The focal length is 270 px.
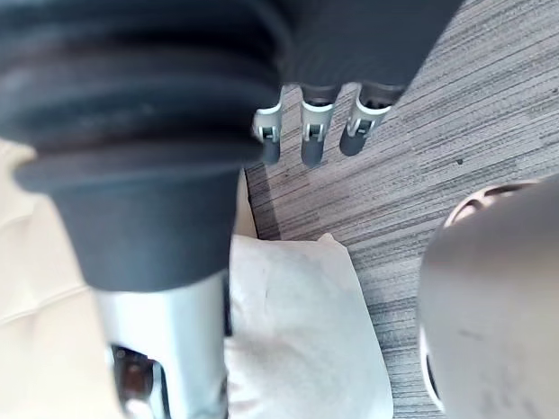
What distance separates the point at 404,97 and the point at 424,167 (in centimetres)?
13.6

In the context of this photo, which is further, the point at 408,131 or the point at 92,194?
the point at 408,131

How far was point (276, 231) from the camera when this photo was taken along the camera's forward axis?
0.572 m

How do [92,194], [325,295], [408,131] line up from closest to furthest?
[92,194] → [325,295] → [408,131]

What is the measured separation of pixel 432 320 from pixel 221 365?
0.064 meters

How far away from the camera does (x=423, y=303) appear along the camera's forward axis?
0.264 feet

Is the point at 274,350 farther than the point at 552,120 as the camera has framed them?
No

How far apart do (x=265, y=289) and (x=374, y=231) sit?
0.269 metres

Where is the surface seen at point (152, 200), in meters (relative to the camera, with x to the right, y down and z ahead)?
(-0.028, -0.002, 0.059)

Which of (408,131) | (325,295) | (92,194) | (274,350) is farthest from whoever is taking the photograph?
(408,131)

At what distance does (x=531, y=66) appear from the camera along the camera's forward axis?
43.2cm

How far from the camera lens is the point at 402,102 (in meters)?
0.504

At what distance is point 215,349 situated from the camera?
3.01 inches

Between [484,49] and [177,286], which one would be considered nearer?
[177,286]

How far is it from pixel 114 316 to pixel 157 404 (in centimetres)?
3.0

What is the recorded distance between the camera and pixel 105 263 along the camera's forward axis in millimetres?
64

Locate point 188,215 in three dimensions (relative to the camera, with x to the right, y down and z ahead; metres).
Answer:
(-0.022, 0.001, 0.063)

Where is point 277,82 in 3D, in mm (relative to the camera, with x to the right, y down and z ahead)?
(-1, -30, 66)

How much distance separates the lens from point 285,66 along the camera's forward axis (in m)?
0.069

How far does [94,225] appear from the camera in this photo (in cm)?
6.0

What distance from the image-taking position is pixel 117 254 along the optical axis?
0.206ft

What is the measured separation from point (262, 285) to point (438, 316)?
23.5 cm

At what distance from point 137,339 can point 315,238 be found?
1.554 ft
